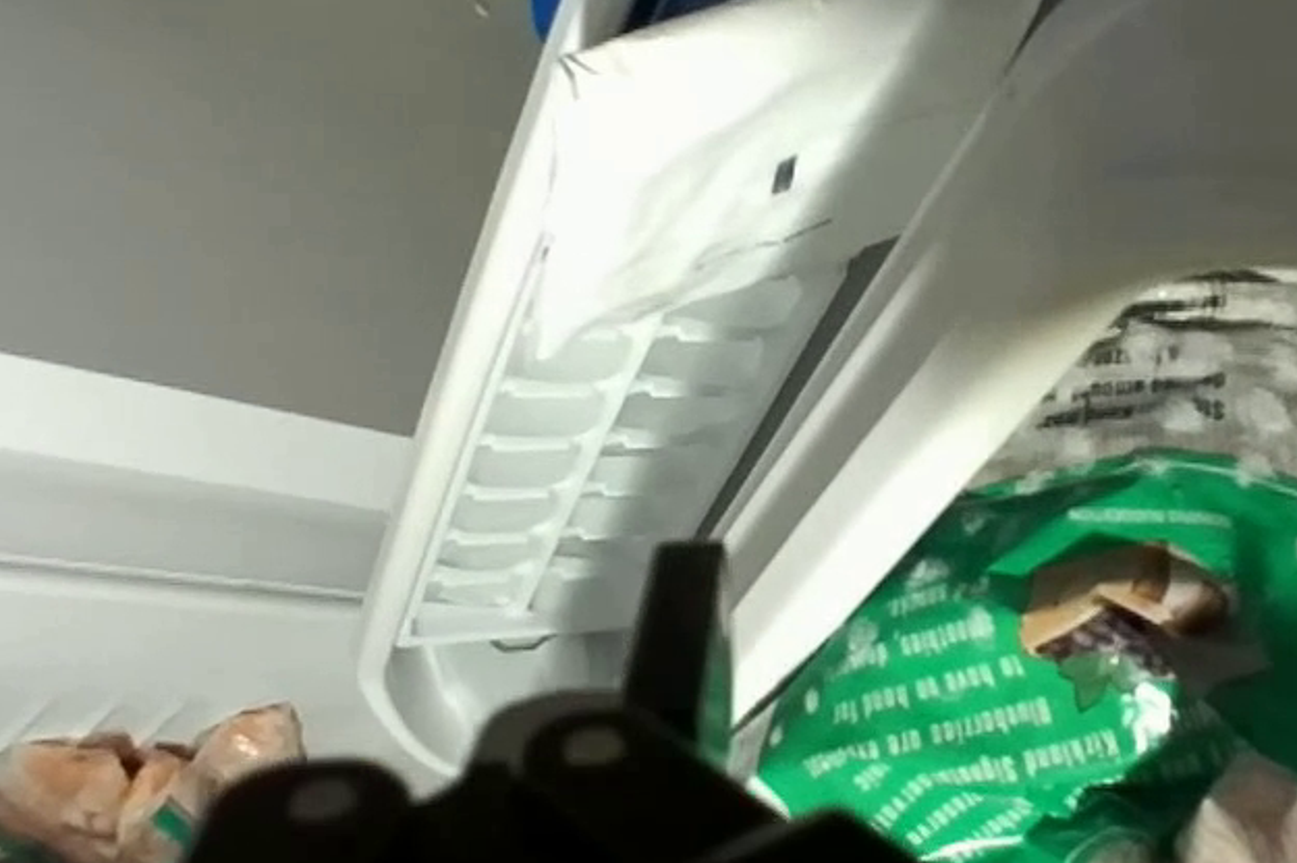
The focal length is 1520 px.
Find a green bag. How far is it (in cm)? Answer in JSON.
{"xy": [1146, 615], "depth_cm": 26.3}
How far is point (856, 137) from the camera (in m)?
0.418
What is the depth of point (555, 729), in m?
0.116
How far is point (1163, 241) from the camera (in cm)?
20.7
